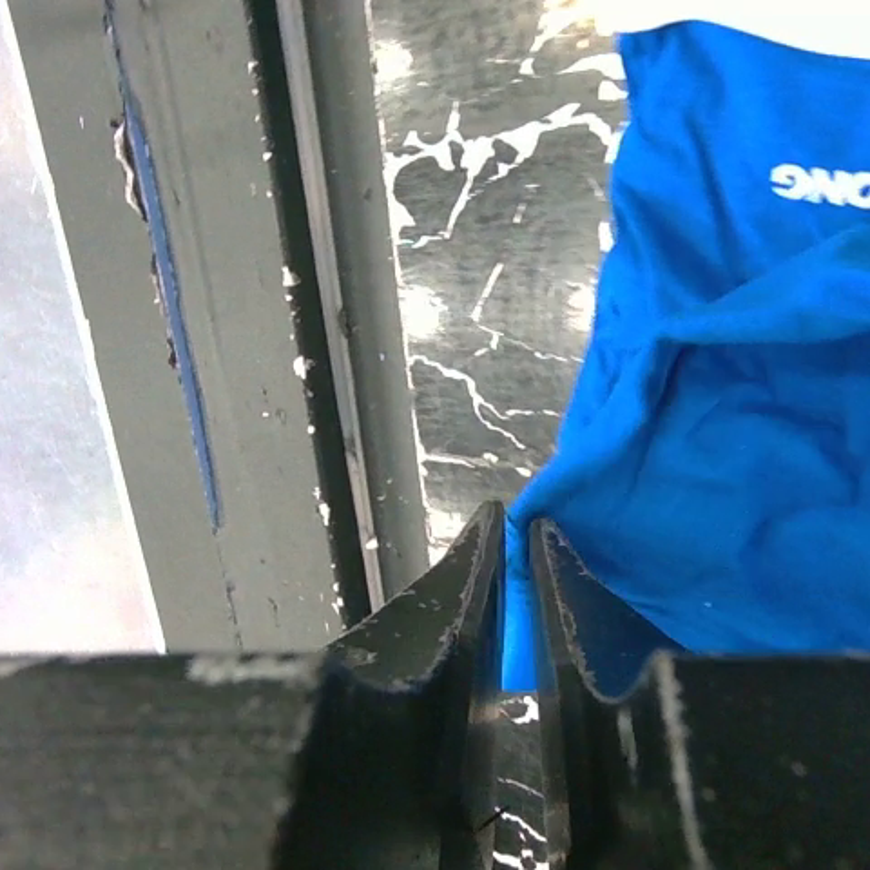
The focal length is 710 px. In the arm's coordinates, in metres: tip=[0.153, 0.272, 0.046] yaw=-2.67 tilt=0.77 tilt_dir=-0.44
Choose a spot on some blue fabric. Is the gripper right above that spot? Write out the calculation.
Blue fabric: at (823, 452)
Where the gripper would land: (509, 535)
Gap right in the image ≈ 0.056 m
Gap up in the image ≈ 0.020 m
Image right, in the arm's axes = (cos(yaw), sin(yaw)) = (cos(-2.67), sin(-2.67)) = (-0.891, -0.454)
Image up, in the arm's axes = (-sin(yaw), cos(yaw)) = (0.454, -0.891)
Move = gap right · image right + gap up · image up = 0.056 · (-0.891, -0.454) + 0.020 · (0.454, -0.891) = (-0.041, -0.043) m
New position = tip + move = (0.153, 0.272) + (-0.041, -0.043) = (0.112, 0.229) m
Length of the move = √((-0.041)² + (-0.043)²) = 0.059 m
Lined up (within 0.02 m)? 0.059 ≥ 0.02, so no
